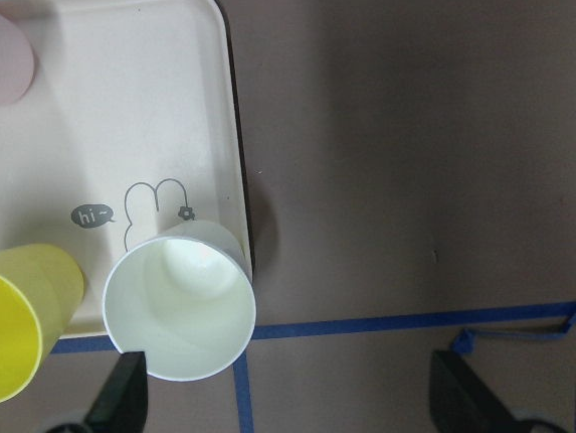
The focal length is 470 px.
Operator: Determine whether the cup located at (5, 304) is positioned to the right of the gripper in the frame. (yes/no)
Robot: no
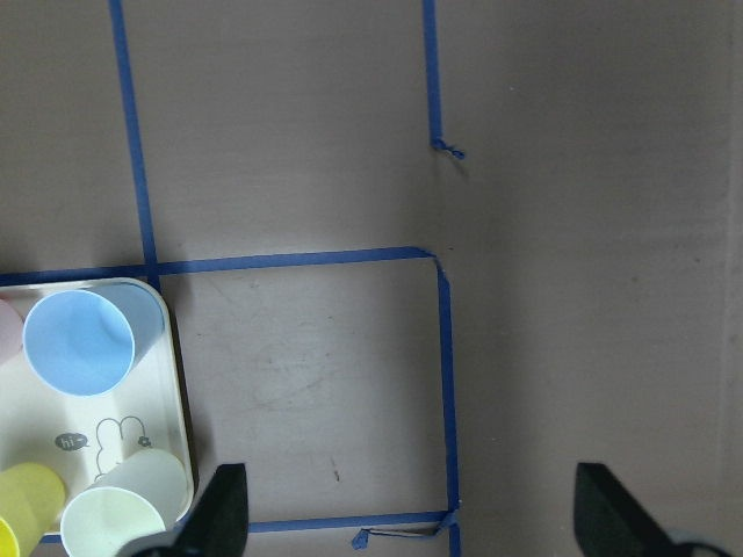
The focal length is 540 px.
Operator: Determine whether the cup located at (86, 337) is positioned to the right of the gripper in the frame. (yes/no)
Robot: no
